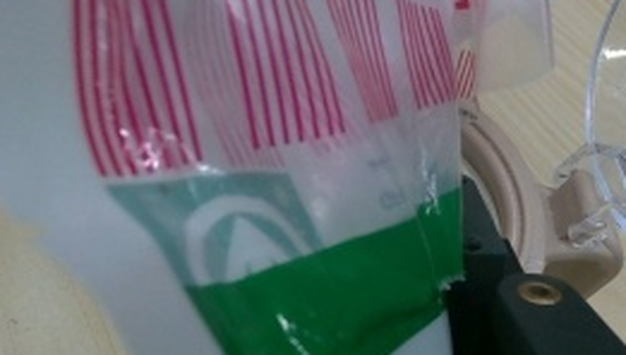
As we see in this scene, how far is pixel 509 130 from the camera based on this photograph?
10.07 inches

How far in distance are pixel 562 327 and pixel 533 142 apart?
0.697 ft

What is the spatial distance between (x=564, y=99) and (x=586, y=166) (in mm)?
186

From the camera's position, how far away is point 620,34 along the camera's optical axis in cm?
10.8

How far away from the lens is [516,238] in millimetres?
113

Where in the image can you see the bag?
(265, 164)

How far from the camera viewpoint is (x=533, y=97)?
271mm

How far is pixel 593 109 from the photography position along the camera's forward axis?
4.35 inches

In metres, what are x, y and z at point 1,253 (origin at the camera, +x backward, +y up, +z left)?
(-0.193, -0.026, 0.107)

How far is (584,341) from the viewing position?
0.057 meters

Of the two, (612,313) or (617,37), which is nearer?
(617,37)

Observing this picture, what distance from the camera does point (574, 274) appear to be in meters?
0.121

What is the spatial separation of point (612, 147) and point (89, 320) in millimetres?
168

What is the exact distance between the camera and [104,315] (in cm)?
18.5

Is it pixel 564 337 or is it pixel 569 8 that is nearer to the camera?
pixel 564 337

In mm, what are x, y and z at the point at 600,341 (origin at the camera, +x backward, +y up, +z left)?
(-57, -19, -34)
